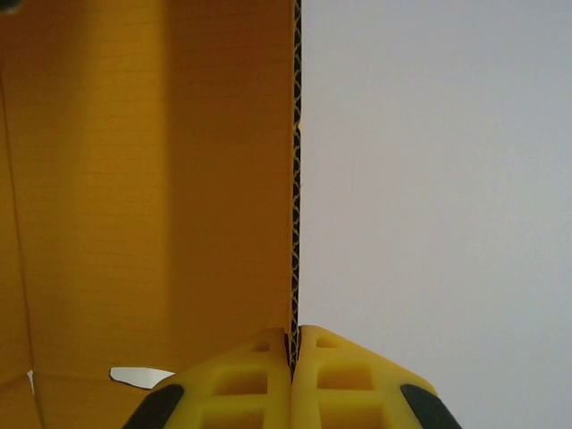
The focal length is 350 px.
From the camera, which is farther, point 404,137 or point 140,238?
point 404,137

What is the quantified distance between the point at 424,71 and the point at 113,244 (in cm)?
21.4

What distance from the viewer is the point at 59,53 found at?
15.0 centimetres

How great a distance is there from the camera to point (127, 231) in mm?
159

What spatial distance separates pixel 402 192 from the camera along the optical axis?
24.0 centimetres

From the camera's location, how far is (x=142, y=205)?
0.157 m

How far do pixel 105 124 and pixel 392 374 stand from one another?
0.150 m

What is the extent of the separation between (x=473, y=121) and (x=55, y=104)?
24.0 centimetres

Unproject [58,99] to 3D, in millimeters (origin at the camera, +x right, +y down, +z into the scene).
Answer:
(-102, -51, 154)

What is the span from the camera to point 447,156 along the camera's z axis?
23.4cm

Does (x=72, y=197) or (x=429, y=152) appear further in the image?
(x=429, y=152)

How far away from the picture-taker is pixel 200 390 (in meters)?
0.064

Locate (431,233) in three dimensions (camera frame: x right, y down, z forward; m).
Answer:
(0.100, 0.014, 0.242)

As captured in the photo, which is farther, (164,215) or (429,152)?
(429,152)

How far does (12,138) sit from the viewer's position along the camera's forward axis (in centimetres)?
15.9

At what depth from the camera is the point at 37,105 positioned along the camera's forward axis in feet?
0.511

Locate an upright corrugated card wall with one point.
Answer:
[162,197]

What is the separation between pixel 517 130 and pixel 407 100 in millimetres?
74
